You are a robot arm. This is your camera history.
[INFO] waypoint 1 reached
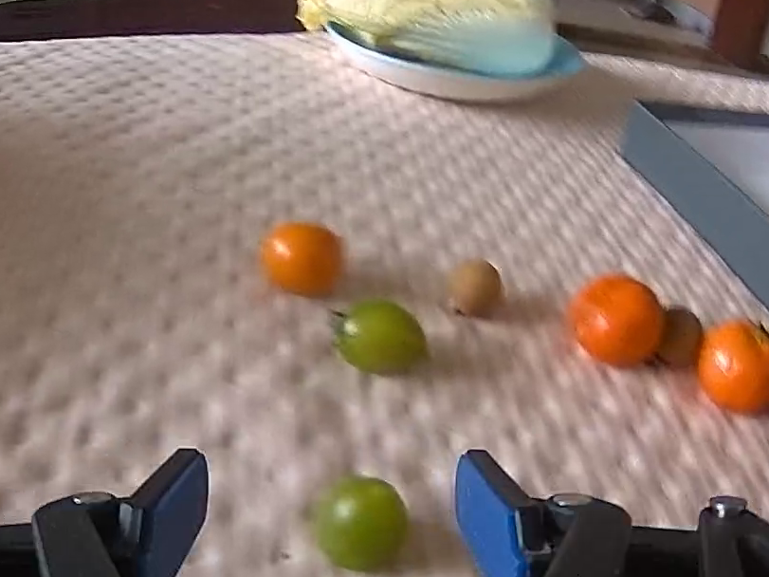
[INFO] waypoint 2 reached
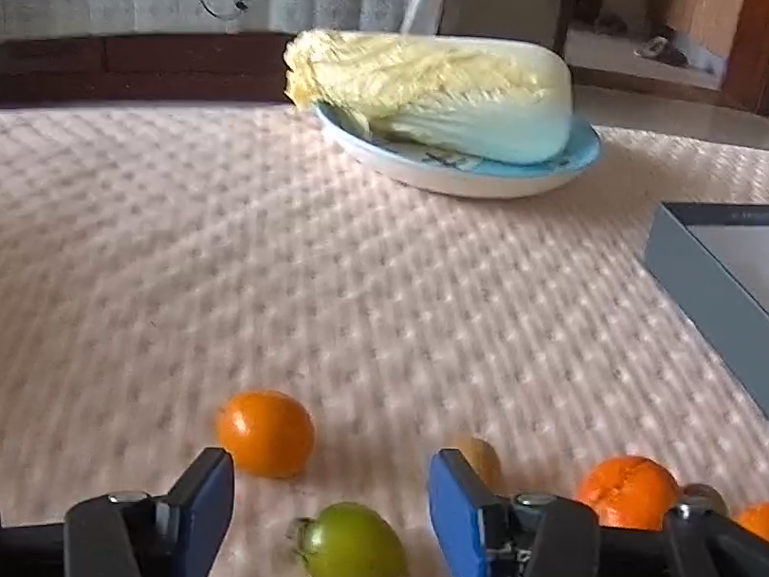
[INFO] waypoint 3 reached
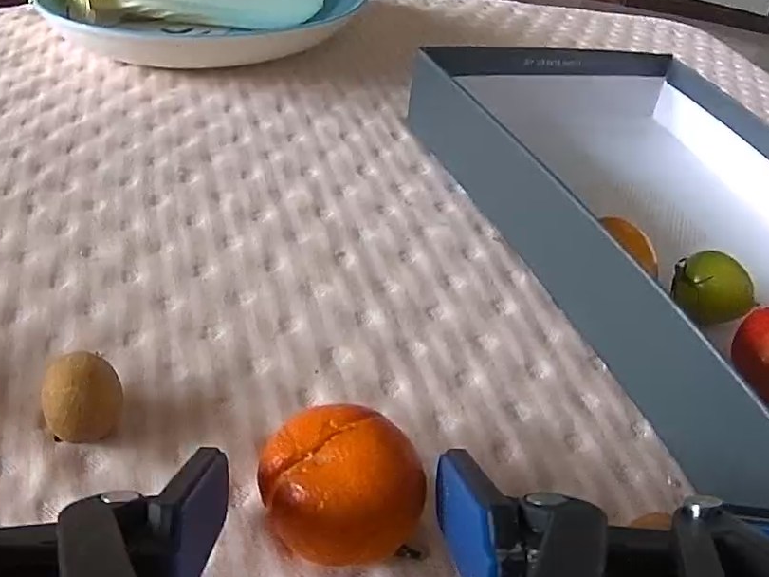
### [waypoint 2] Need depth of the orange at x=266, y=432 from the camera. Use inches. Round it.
9 inches.

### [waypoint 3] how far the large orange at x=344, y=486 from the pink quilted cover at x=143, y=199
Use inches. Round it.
7 inches.

